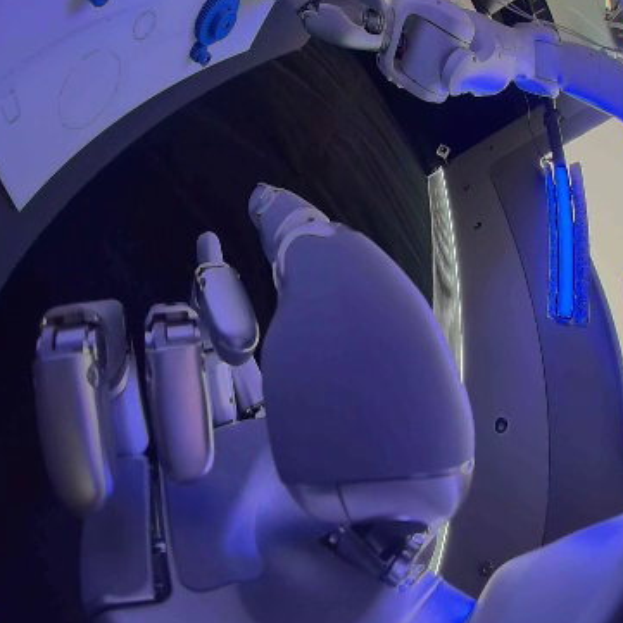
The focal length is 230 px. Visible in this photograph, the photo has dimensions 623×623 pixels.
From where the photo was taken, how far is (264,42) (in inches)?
13.31

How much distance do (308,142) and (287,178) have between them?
0.28 metres

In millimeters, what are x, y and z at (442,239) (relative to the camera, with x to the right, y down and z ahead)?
(1287, -527, 2045)

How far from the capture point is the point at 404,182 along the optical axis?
1899mm

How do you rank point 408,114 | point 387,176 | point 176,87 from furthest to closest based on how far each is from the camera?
1. point 408,114
2. point 387,176
3. point 176,87

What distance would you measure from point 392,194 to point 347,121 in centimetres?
54.1

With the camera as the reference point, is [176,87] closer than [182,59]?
No

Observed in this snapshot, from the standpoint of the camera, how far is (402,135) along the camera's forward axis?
7.770 feet

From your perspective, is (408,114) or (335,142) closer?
(335,142)

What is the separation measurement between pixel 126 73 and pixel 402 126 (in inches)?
122.12

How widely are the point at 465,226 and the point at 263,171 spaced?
2.02 metres

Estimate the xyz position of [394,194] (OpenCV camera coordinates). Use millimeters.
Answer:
(644, -692, 1625)

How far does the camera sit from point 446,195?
2286 millimetres

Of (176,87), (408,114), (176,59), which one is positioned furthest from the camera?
(408,114)

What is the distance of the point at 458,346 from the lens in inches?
58.20

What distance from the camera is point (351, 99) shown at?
1501 millimetres

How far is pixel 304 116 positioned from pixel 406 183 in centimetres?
133.4

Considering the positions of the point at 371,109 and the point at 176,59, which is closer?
the point at 176,59

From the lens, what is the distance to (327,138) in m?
1.09

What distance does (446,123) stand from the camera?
7.382ft

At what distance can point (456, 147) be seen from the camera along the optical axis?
7.827ft

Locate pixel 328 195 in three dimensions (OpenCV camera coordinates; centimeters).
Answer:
(8.4, -40.9, 98.5)

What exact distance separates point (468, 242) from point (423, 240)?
1.383 feet
